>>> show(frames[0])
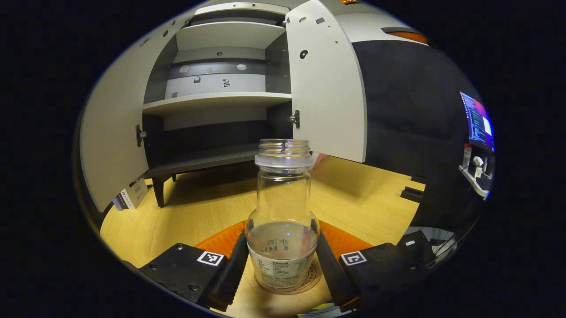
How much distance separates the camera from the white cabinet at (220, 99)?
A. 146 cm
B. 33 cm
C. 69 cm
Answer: B
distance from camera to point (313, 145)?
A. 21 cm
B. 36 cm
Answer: B
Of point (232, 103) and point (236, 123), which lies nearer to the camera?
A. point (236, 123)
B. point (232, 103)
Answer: B
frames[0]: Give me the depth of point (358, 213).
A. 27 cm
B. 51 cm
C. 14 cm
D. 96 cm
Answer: A
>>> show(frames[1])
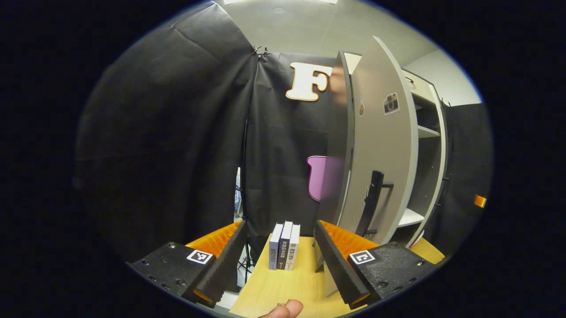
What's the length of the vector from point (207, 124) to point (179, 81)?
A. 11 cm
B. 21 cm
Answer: B
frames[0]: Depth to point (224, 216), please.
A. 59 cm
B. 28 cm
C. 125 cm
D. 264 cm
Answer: B
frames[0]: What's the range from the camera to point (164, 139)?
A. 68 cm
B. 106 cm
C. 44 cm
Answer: C
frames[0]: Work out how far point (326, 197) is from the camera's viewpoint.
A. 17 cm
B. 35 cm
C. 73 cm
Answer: B
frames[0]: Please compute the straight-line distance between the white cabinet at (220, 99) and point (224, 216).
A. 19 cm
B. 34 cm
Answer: B
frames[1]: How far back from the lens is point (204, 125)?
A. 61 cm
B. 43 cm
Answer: B
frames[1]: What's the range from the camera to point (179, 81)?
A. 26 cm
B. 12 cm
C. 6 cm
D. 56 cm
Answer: A
